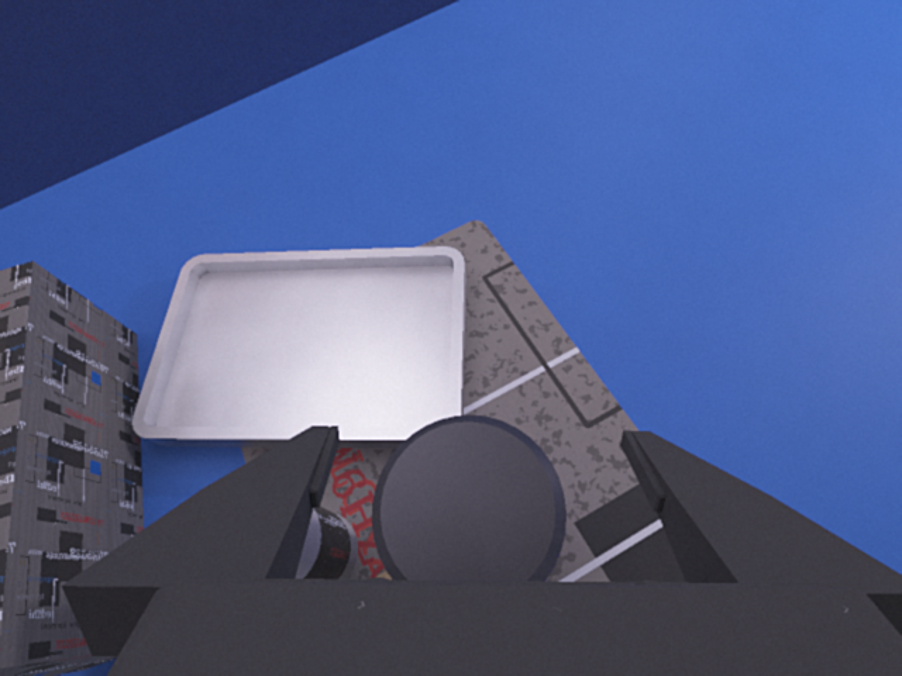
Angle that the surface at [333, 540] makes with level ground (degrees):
90°
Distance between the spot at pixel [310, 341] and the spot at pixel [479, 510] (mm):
205 millimetres
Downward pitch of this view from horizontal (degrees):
63°
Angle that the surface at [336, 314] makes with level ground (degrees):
0°
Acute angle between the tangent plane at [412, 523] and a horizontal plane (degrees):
0°
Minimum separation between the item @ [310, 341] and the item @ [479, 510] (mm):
23 millimetres
